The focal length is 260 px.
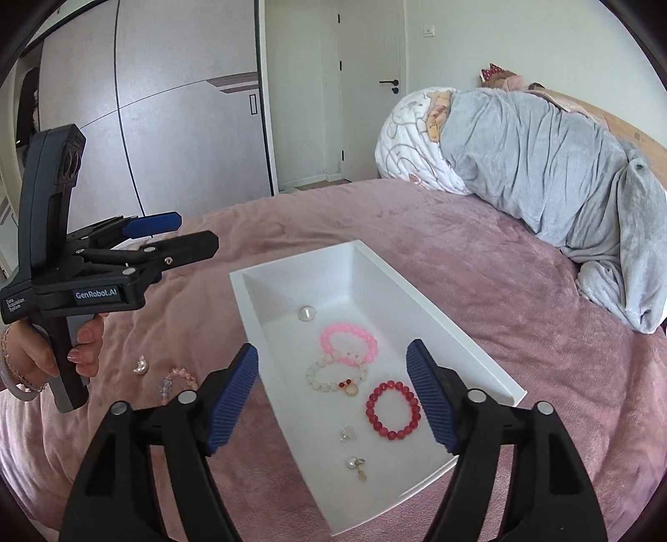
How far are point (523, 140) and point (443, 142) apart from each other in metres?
0.247

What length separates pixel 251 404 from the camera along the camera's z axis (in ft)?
0.830

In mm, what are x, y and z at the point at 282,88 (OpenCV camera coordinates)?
(-438, -1638, 1746)

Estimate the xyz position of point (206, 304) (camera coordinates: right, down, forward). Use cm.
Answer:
(-20.0, 4.3, 36.6)

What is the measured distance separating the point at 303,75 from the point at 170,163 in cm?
142.6

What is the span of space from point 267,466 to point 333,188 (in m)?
0.649

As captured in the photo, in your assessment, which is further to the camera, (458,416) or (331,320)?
(331,320)

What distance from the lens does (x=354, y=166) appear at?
2.284m

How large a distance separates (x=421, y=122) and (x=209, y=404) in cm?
85.3

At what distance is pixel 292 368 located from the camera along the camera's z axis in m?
0.303

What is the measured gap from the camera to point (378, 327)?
0.339m

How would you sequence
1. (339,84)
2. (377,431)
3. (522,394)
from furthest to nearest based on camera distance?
(339,84)
(377,431)
(522,394)

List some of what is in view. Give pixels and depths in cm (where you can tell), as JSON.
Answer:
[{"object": "wardrobe", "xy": [167, 104], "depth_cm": 100.9}, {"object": "charm", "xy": [334, 374], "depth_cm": 29.4}, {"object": "clear earring", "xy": [347, 434]}, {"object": "red bead bracelet", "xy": [393, 411]}, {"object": "door", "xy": [371, 88], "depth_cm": 162.8}, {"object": "pink crystal bracelet", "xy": [177, 380]}]

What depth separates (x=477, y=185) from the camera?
25.44 inches

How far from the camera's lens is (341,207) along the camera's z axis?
23.73 inches

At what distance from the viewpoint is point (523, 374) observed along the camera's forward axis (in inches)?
9.94

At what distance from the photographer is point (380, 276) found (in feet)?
1.009

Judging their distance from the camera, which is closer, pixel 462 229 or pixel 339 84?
pixel 462 229
